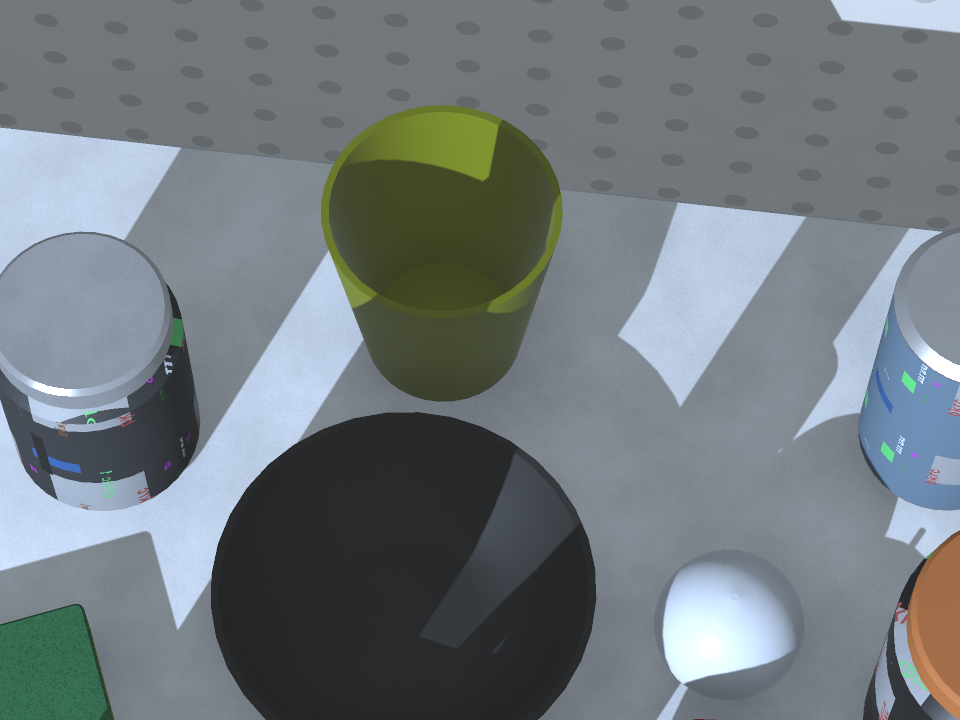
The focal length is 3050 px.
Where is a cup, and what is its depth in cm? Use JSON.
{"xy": [442, 244], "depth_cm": 123.6}
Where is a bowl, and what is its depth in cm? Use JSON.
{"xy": [403, 577], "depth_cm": 118.7}
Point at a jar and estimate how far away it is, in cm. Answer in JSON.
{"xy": [95, 372], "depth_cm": 111.0}
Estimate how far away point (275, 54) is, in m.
1.489
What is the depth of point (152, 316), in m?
1.120
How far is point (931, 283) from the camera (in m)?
1.111
